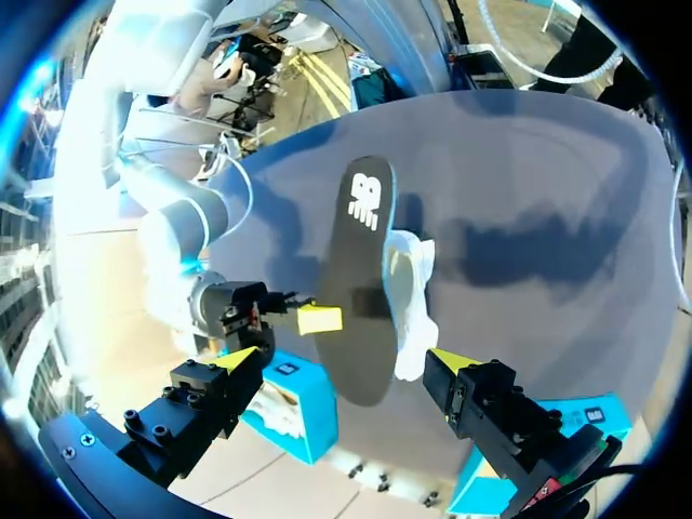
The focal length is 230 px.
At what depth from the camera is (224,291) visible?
0.794 ft

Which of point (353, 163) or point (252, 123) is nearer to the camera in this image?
point (353, 163)

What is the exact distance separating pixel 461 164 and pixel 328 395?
24.47 inches

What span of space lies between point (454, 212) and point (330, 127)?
366 mm

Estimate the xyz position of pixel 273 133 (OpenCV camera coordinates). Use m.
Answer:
(-0.615, -1.140, 1.683)

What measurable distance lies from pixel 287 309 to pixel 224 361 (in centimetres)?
13.0

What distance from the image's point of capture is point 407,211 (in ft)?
1.401

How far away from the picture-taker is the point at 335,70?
1309 millimetres

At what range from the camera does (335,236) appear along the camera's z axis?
222 millimetres

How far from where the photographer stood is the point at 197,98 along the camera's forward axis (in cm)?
114.0

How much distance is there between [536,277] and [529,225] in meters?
0.093

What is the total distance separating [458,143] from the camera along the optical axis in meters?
0.353

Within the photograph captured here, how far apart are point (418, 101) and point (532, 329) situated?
0.511 m

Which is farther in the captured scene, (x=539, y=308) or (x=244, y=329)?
(x=539, y=308)

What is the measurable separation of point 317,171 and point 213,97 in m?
1.578

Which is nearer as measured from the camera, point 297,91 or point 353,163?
point 353,163

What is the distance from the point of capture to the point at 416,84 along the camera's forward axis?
627mm

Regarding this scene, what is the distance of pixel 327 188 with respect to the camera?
52.2 cm

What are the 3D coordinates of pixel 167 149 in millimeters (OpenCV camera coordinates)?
(-1553, -1012, 1365)

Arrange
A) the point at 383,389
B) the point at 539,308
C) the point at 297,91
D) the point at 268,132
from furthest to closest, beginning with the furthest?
the point at 268,132 > the point at 297,91 > the point at 539,308 > the point at 383,389

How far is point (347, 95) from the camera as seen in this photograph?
50.73 inches

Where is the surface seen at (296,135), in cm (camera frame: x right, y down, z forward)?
(-13.2, -36.2, 55.9)

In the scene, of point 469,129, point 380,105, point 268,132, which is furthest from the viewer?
point 268,132
